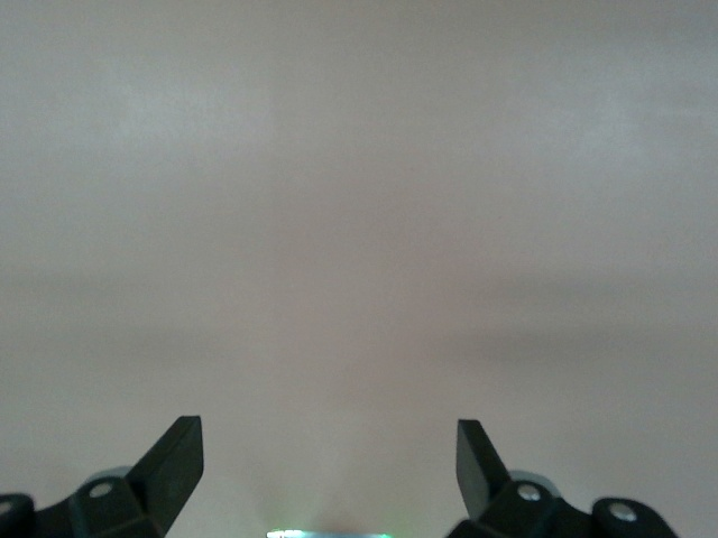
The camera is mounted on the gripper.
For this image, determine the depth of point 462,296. 0.575 m
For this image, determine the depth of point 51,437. 0.631 m
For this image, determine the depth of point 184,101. 0.527 m
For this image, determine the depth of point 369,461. 0.631 m
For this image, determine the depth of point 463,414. 0.612 m
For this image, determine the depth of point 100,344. 0.598 m
